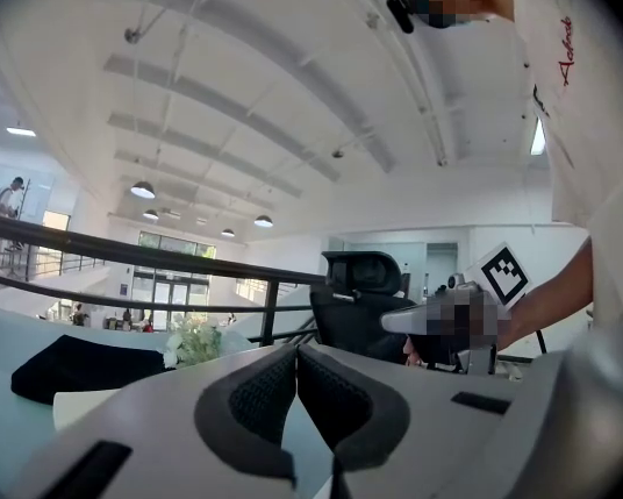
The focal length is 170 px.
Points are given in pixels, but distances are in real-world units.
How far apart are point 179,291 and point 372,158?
7519 millimetres

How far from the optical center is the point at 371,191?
4047mm

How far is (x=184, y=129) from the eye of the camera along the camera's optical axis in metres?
2.87

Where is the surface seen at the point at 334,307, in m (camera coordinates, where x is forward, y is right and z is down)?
(0.729, 0.100, 0.249)

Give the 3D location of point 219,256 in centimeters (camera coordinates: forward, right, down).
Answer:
(599.2, -343.8, 24.4)

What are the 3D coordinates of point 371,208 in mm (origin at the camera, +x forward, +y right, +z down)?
(3979, 1398, -950)

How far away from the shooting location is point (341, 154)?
259.8 centimetres

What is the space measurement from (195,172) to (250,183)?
1.67 metres

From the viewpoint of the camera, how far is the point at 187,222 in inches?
210.80

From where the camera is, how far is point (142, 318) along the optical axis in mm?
4371

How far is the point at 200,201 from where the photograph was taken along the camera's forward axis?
5224mm

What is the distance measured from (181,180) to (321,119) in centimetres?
447.2

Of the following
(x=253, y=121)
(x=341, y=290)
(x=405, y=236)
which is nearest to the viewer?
(x=341, y=290)

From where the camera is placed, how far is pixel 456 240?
162.63 inches

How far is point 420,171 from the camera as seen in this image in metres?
3.35

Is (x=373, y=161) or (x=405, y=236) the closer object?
(x=373, y=161)

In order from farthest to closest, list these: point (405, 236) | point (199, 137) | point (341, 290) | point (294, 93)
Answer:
point (405, 236)
point (199, 137)
point (294, 93)
point (341, 290)

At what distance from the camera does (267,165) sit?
4.39 m

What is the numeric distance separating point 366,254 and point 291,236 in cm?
504.0

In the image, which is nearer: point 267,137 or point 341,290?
point 341,290

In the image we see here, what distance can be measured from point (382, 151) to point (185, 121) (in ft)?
13.77

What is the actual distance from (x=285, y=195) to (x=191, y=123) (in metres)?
3.42

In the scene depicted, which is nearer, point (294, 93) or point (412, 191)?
point (294, 93)
